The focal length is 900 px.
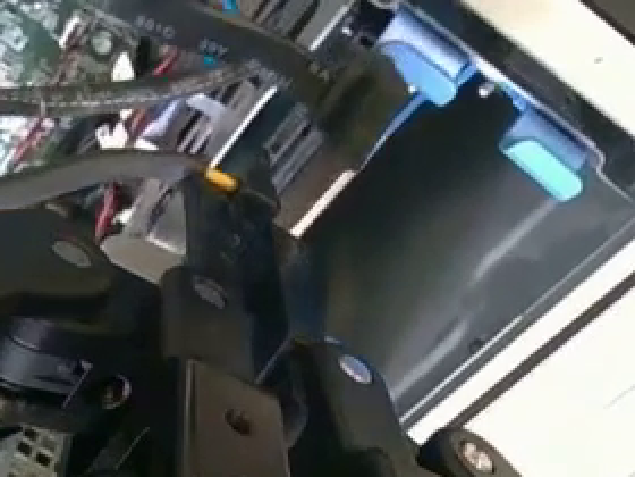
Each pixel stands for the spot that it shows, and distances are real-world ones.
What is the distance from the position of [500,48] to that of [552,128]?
2.0 cm

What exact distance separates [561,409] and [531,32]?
0.288 metres

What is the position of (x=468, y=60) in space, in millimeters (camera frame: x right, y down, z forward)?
(27, -33, 172)

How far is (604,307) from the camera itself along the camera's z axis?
18.1 cm

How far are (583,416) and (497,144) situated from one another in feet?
0.654

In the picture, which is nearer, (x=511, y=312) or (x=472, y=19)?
(x=472, y=19)

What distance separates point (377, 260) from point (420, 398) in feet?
0.235

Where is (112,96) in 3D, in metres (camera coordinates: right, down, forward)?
(-0.044, -0.030, 0.191)

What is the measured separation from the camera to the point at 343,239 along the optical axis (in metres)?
0.298

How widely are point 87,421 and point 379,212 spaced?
0.191m

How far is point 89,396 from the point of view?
0.353 ft

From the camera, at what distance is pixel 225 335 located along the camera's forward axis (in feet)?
0.370

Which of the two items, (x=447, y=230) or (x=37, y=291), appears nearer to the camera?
(x=37, y=291)

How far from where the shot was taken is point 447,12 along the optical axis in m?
0.166

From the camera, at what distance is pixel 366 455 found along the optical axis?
104mm

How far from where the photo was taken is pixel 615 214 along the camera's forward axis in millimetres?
184

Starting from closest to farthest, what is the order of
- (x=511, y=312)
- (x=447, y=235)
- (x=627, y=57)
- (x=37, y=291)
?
1. (x=37, y=291)
2. (x=627, y=57)
3. (x=511, y=312)
4. (x=447, y=235)

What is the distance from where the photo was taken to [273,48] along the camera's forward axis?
0.427 ft

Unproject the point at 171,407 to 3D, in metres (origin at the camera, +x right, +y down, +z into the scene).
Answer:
(-0.015, 0.018, 0.092)

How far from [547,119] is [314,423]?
0.086 m

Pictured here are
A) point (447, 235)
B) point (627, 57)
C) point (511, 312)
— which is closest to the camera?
point (627, 57)

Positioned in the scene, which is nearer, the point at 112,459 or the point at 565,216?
the point at 112,459

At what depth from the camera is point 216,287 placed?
12.3 cm
